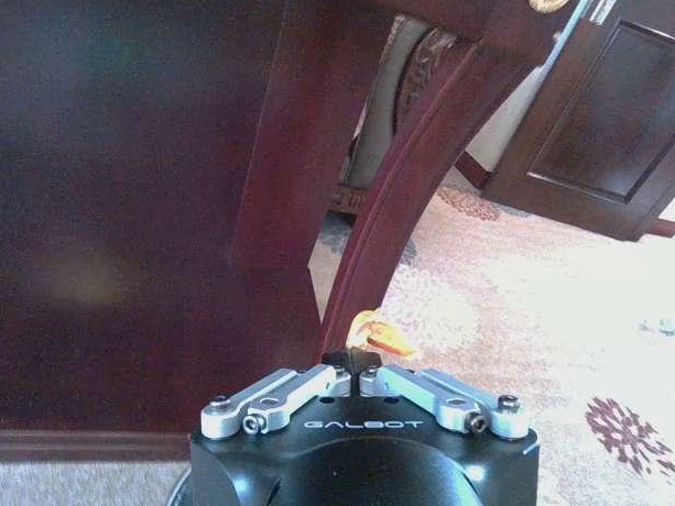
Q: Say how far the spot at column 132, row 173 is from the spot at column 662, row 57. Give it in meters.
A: 1.953 m
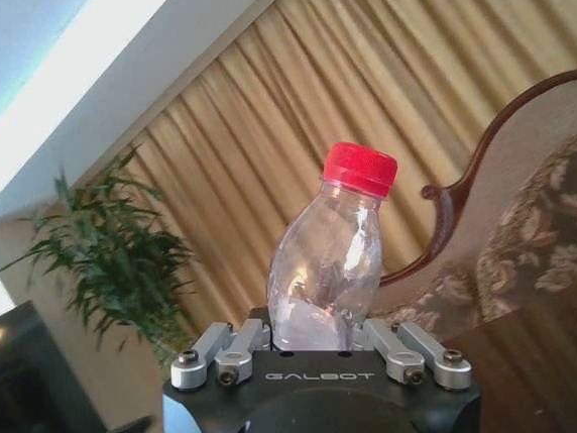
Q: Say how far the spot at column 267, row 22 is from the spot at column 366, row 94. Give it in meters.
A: 0.759 m
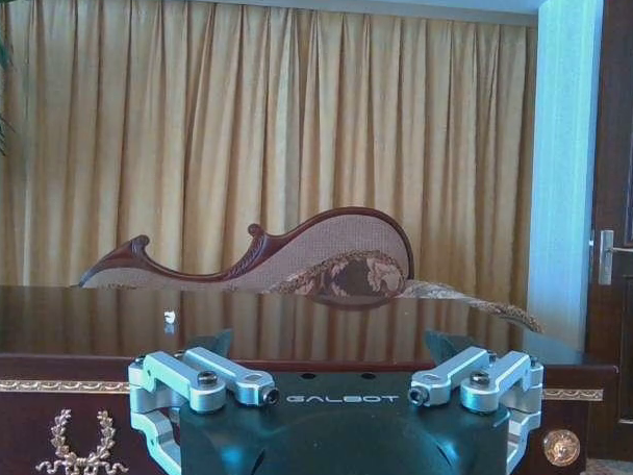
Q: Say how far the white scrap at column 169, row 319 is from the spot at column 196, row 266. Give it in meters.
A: 2.057 m
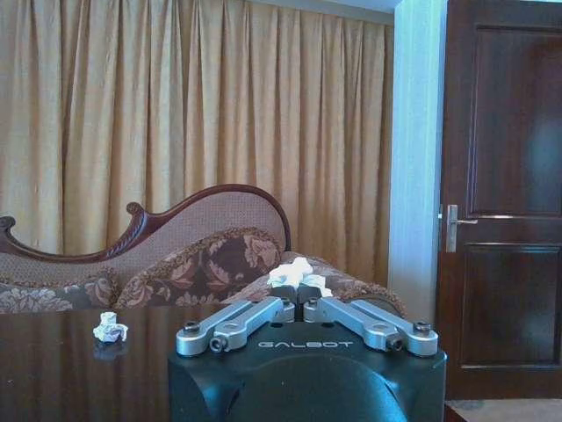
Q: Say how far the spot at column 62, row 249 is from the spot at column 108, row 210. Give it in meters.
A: 0.350 m
